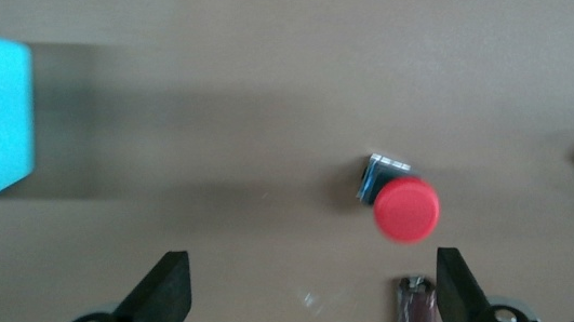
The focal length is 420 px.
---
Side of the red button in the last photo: right.
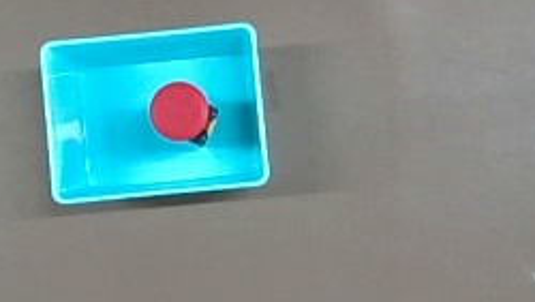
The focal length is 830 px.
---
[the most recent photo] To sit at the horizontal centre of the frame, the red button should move right.
